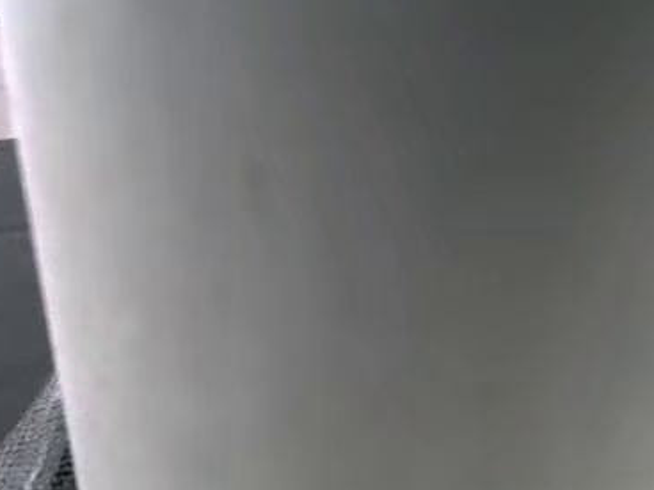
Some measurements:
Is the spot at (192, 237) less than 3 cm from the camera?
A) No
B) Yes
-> A)
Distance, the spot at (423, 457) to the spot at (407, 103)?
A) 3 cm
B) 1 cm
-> A)
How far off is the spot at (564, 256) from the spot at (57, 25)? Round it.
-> 4 cm
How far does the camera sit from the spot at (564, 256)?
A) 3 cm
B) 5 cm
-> B)
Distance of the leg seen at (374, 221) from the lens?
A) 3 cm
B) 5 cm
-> B)
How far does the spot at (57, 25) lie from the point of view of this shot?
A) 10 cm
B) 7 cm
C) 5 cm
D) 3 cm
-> C)
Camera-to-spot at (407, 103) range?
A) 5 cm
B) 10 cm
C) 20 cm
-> A)
